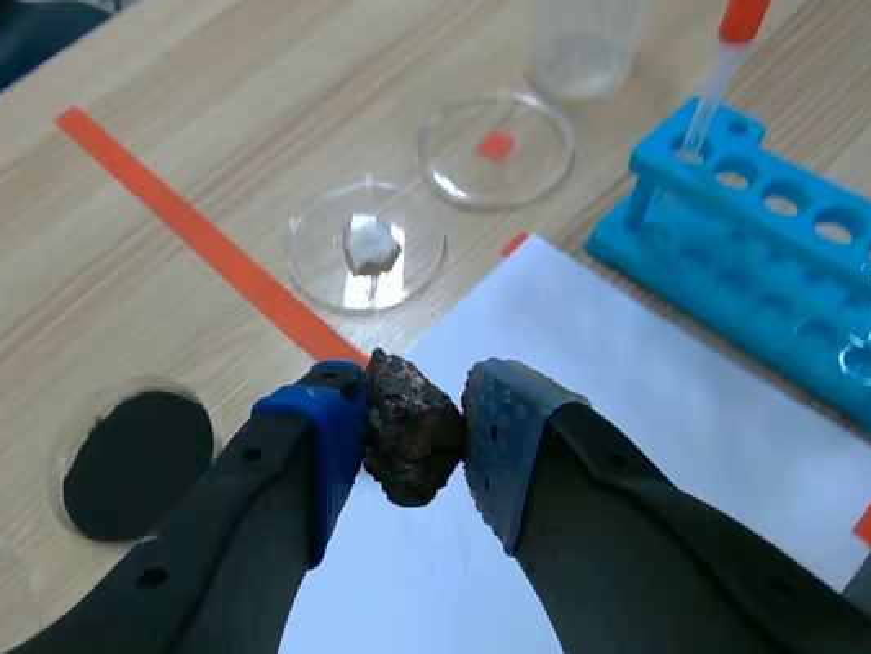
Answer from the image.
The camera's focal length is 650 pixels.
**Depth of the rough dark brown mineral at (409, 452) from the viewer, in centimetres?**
The camera is 13.4 centimetres from the rough dark brown mineral at (409, 452).

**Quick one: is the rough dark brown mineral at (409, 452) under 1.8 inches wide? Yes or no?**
Yes

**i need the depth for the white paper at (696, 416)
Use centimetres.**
Depth: 29.7 centimetres.

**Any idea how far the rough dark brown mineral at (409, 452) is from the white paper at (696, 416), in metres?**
About 0.219 metres apart.

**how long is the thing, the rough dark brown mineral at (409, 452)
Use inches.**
It's about 1.2 inches long.

